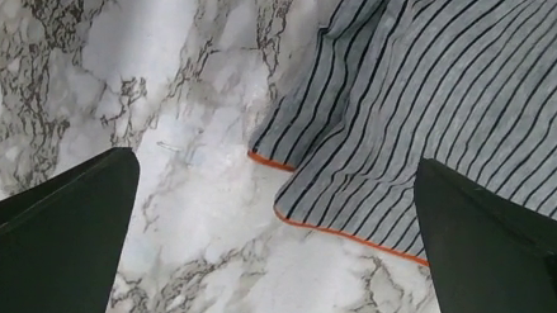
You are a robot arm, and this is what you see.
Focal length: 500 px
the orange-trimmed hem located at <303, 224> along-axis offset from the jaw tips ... 2.3 centimetres
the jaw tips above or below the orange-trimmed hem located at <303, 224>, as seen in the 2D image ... above
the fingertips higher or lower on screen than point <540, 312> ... higher
